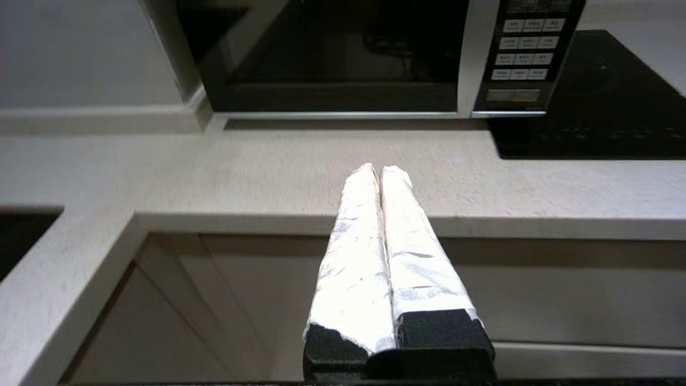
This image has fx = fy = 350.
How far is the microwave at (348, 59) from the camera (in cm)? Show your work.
Real span ≈ 49.1 cm
Edge pixels: (194, 59), (564, 59)
Span in the image = 564 − 194 = 370 px
Distance = focal length × real span ÷ span in the image = 350 × 49.1 ÷ 370 = 46.4 cm
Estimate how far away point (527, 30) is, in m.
0.412
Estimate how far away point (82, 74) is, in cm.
54.1
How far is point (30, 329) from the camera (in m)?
0.342
